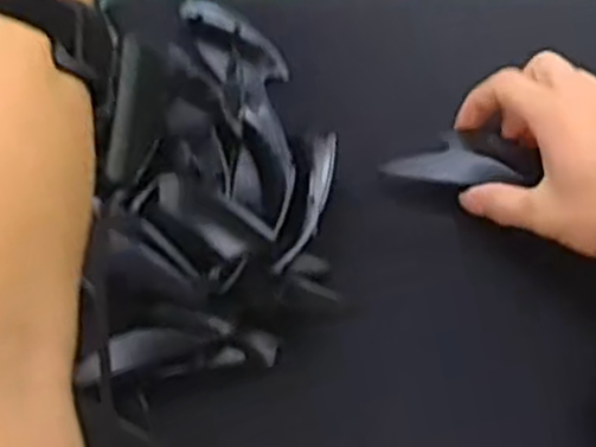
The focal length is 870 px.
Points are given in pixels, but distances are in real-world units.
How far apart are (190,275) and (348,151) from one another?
0.12 meters

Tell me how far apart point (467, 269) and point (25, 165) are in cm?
27.2

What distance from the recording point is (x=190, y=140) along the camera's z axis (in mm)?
459

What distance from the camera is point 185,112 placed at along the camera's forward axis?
462 millimetres

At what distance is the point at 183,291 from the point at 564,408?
23.2cm

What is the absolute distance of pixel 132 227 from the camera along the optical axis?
0.45 metres

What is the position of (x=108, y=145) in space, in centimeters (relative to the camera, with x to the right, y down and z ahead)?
(-8.2, -3.5, 40.4)

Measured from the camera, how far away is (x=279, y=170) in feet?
1.52

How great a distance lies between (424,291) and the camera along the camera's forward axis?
0.51 m

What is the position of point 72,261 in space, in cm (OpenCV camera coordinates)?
(-8.0, 1.3, 33.8)

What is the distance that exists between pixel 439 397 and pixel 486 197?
13.4cm

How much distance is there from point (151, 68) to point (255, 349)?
154 mm

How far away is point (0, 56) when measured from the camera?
33.4 cm

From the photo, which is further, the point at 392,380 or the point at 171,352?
the point at 392,380

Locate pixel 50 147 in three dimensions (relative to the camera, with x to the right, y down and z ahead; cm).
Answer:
(-8.8, -2.8, 33.7)

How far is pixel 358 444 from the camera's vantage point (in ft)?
1.63

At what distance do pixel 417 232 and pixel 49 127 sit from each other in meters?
0.23

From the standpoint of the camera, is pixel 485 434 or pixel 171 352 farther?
pixel 485 434

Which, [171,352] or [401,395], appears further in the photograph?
[401,395]

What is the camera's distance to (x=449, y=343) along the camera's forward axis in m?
0.51

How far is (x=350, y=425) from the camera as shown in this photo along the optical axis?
49.6 centimetres
